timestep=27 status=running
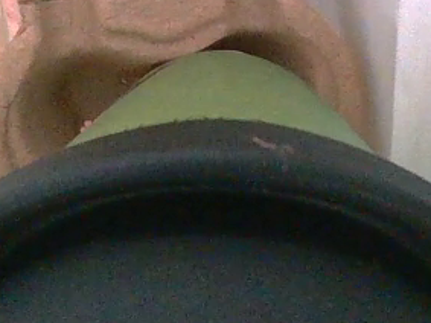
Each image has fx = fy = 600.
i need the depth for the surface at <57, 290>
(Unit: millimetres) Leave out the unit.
63
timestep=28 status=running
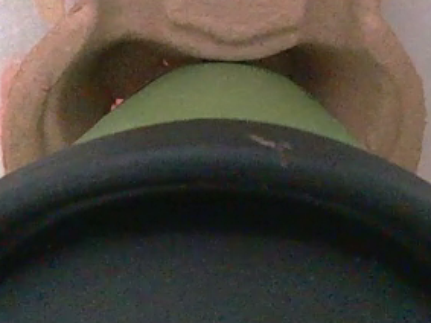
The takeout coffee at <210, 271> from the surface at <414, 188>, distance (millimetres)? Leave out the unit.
24
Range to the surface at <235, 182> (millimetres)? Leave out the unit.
64
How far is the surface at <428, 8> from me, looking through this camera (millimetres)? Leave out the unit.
173
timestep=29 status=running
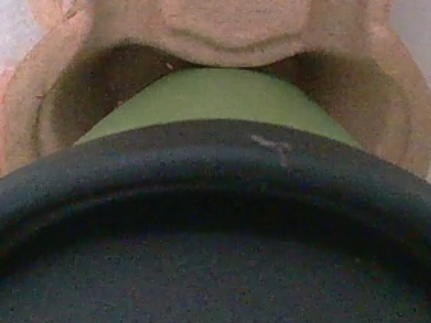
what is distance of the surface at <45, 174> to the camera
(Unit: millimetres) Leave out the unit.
67
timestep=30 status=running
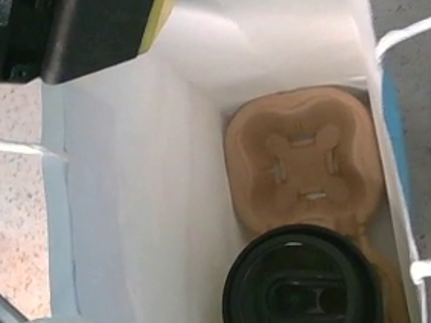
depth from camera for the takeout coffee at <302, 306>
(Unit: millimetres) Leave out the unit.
325
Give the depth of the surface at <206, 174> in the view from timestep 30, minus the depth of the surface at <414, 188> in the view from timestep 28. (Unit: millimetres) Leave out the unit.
325
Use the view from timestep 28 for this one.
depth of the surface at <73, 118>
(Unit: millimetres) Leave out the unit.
143
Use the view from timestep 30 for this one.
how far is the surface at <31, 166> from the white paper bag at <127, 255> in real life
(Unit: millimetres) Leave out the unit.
313
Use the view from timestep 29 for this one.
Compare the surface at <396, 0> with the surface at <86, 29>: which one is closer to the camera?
surface at <86, 29>
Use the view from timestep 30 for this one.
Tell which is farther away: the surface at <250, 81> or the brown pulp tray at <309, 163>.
brown pulp tray at <309, 163>
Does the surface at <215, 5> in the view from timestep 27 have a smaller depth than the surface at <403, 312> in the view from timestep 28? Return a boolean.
false
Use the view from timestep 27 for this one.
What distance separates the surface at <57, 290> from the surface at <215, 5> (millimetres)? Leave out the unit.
107
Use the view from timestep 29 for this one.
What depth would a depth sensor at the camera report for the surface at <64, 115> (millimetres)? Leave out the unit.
137
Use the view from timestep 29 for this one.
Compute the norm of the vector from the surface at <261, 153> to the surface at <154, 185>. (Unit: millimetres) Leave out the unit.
12
